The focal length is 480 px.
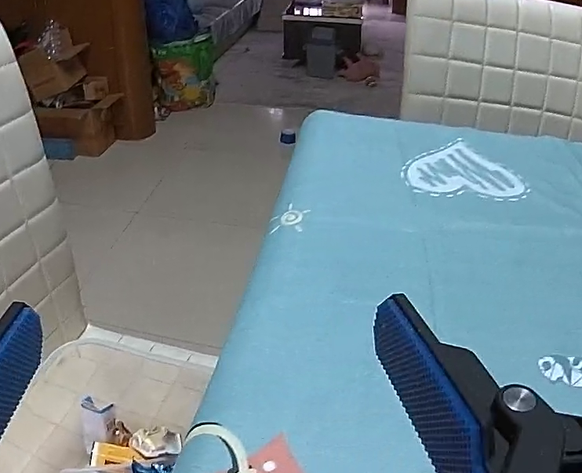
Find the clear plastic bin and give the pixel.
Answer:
[20,449]

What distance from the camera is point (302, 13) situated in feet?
10.714

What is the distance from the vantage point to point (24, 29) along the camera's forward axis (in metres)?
2.003

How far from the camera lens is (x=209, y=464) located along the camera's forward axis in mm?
269

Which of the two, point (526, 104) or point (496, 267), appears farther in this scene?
point (526, 104)

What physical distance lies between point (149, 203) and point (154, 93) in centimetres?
98.2

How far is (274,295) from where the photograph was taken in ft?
1.306

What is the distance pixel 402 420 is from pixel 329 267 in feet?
0.540

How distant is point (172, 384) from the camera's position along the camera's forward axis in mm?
532

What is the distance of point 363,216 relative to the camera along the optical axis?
49.5 cm

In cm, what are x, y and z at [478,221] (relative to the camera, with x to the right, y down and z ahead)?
(20.3, -1.1, 49.3)

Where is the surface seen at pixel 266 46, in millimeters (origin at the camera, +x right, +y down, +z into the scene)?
(-181, -1603, 3877)

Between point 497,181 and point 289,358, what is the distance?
372 millimetres

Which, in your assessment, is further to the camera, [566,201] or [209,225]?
[209,225]

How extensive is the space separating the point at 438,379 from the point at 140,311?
1.421 m

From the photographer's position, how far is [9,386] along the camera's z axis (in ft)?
0.292

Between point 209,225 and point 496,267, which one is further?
point 209,225

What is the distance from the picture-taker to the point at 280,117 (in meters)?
2.643
